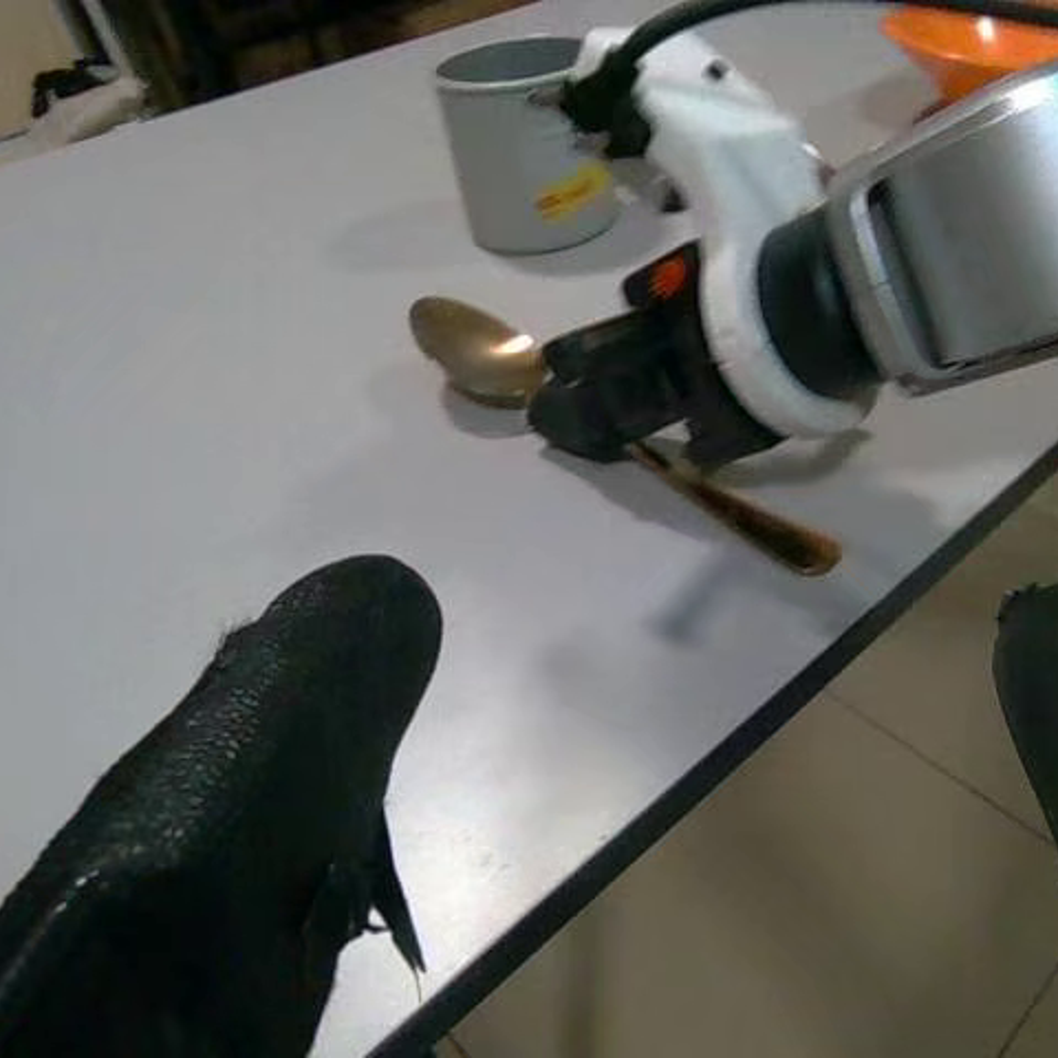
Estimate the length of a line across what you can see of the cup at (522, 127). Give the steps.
Actual span ≈ 9.4 cm
Opposite edges: (503, 43), (550, 249)
Span in pixels = √((550 - 503)² + (249 - 43)²) = 211 px
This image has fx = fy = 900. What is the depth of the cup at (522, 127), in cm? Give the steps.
Depth = focal length × actual span / span in pixels = 900 × 9.4 / 211 = 40.1 cm
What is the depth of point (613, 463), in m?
0.305
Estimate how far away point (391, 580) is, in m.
0.093
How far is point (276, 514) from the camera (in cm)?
30.5
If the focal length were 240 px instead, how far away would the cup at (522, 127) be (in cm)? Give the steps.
Depth = focal length × actual span / span in pixels = 240 × 9.4 / 211 = 10.7 cm
